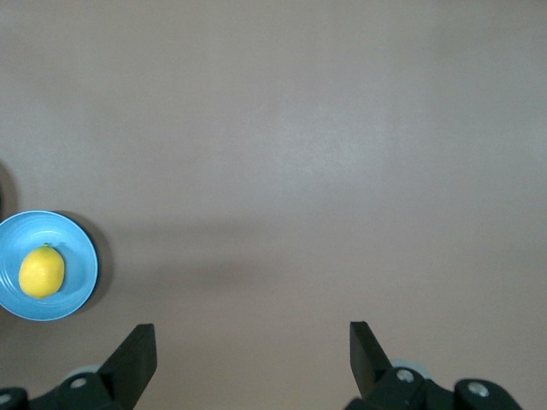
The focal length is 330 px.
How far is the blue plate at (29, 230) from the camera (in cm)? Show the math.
Real size ≈ 19.3 cm
Edges: (49, 212), (49, 319)
Size in the image = 319 - 212 = 107 px
Distance from the camera = focal length × real size / size in the image = 330 × 19.3 / 107 = 59.5 cm
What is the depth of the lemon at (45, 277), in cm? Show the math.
Real size ≈ 7.3 cm
Edges: (25, 257), (57, 289)
Size in the image = √((57 - 25)² + (289 - 257)²) = 45 px
Distance from the camera = focal length × real size / size in the image = 330 × 7.3 / 45 = 53.5 cm
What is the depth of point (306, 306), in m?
0.617
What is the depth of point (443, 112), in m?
0.598
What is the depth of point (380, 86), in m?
0.592
